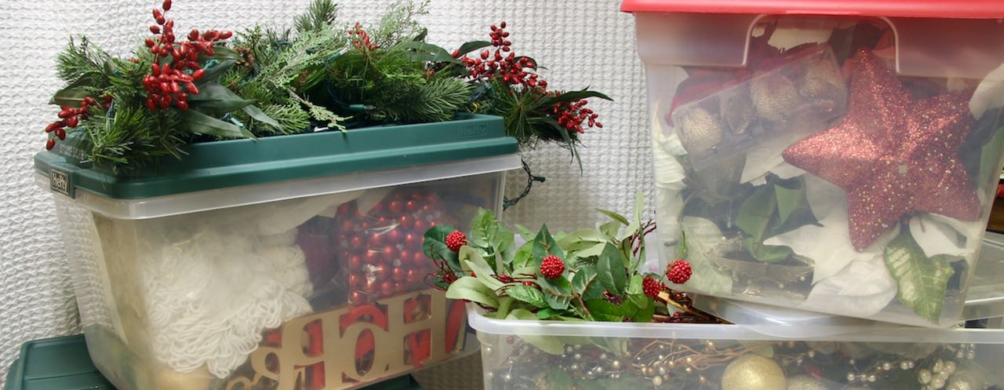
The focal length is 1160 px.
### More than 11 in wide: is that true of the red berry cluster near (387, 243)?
no

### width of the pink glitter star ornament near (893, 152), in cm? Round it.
Close to 18 cm.

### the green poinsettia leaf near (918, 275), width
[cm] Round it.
Close to 6 cm.

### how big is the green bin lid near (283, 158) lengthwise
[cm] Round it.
Approximately 55 cm.

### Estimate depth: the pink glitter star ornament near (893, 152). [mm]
Looks like 1240 mm.

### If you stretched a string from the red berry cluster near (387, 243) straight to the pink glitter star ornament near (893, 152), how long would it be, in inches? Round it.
approx 24 in

